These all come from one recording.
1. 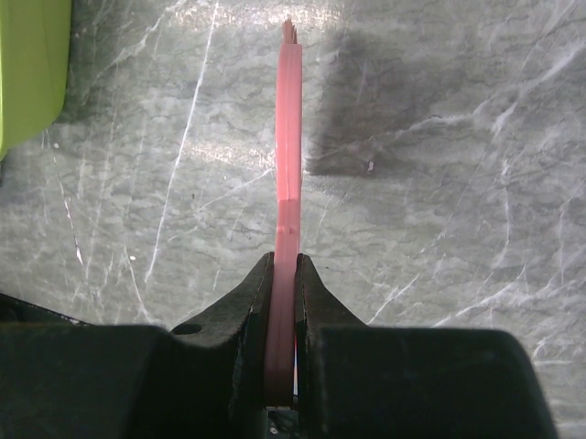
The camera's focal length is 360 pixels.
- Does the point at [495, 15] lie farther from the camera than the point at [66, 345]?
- Yes
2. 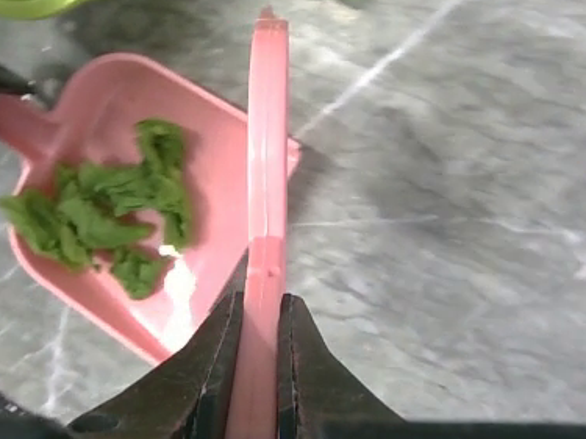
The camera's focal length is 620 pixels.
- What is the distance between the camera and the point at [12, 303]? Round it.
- Approx. 0.42m
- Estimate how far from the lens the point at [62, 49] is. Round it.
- Approx. 0.38m
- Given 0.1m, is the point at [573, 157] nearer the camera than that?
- No
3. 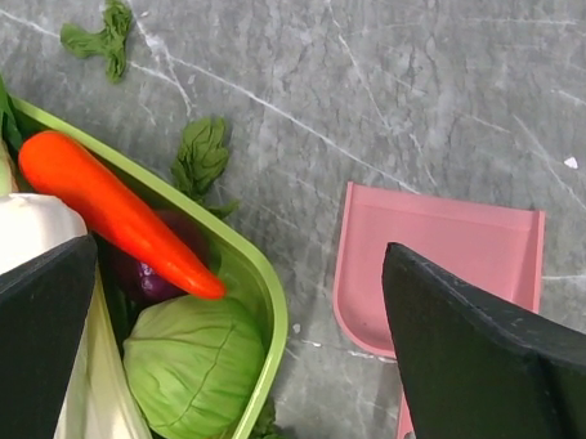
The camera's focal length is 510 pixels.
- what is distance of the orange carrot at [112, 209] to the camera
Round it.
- Approx. 0.32m
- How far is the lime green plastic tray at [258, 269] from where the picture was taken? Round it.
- Approx. 0.33m
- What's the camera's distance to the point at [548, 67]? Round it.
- Approx. 0.41m
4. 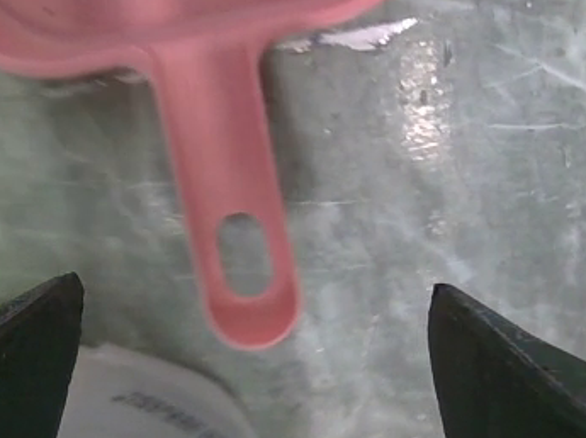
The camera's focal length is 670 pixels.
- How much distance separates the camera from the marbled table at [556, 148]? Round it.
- Approx. 0.22m
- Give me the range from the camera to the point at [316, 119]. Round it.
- Approx. 0.21m
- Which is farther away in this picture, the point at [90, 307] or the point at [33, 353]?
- The point at [90, 307]
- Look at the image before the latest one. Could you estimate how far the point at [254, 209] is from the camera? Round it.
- Approx. 0.41m
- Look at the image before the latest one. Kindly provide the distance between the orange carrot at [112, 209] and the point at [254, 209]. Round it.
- Approx. 0.13m
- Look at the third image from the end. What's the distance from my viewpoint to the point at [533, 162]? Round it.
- Approx. 0.33m
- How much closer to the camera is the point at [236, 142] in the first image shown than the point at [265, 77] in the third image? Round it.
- 0.13m
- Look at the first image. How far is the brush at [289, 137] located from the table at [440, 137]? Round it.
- Approx. 0.15m
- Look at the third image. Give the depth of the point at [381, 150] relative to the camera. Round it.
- Approx. 0.41m
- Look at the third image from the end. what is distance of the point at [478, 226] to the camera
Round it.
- Approx. 0.34m
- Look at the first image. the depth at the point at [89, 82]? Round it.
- Approx. 0.33m
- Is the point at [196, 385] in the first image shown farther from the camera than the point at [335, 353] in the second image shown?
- No
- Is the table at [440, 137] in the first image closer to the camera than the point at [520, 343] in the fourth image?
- No
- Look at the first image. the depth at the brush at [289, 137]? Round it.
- Approx. 0.14m
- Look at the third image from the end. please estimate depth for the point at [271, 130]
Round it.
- Approx. 0.16m
